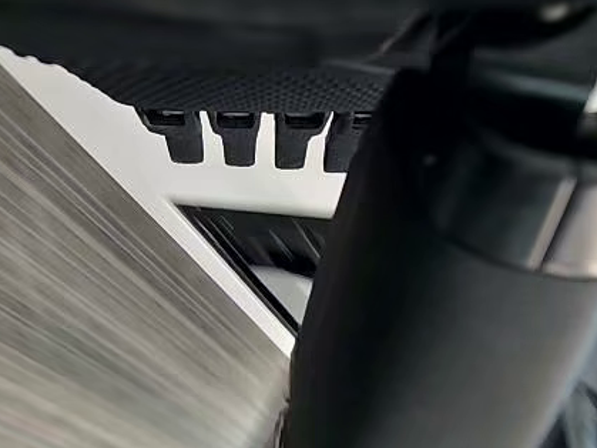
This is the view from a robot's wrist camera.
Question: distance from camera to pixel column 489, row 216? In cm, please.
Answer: 3.9 centimetres

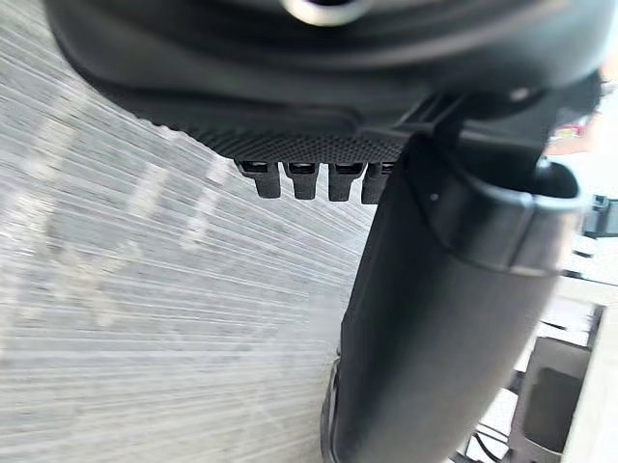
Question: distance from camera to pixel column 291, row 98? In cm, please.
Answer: 4.5 centimetres

